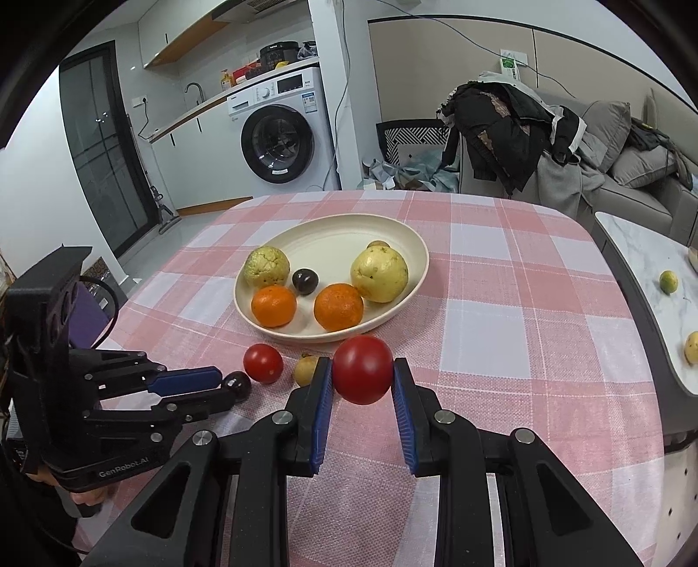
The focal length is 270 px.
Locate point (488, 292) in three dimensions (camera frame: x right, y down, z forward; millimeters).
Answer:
(117, -8, 227)

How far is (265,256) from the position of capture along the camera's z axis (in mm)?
237

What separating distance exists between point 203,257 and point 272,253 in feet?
0.667

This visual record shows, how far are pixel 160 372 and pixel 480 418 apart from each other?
0.730 feet

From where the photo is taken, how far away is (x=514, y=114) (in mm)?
656

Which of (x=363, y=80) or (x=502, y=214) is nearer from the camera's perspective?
(x=502, y=214)

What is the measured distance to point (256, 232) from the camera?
0.387 metres

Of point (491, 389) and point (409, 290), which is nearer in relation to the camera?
point (491, 389)

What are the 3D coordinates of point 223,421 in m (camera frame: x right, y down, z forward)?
(-0.105, 0.091, 0.168)

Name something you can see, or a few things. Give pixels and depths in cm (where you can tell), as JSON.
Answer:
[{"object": "cream plate", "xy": [410, 236], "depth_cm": 26.9}, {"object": "washing machine", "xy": [279, 131], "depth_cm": 126.4}, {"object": "marble side table", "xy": [641, 262]}]

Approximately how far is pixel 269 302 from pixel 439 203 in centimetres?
29.1

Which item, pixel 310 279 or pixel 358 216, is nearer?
pixel 310 279

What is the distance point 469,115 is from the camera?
2.372 feet

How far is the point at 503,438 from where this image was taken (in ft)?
0.218

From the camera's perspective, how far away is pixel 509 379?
6.44 inches

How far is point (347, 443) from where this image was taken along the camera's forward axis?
0.494 feet

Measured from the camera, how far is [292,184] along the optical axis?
1.338m

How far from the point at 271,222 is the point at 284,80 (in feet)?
3.634
